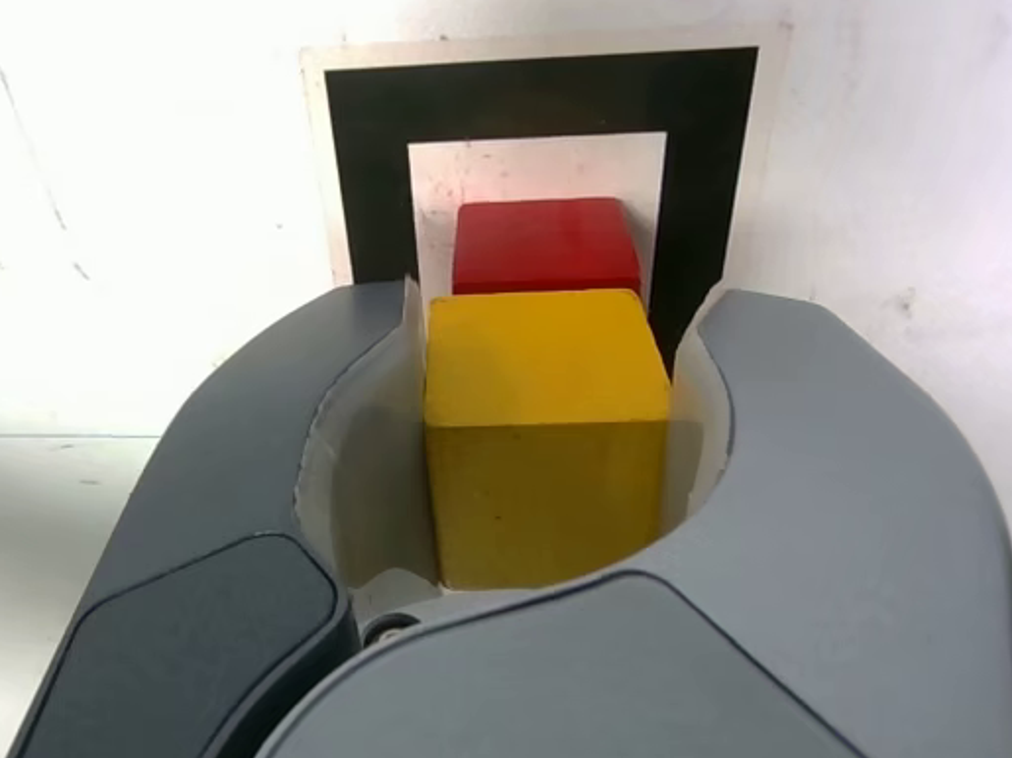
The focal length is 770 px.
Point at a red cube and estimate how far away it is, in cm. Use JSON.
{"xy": [541, 242], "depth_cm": 17.6}
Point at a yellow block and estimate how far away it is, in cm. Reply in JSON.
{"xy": [547, 383], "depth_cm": 12.3}
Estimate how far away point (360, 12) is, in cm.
17.1
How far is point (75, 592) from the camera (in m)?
0.30
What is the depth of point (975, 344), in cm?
20.6
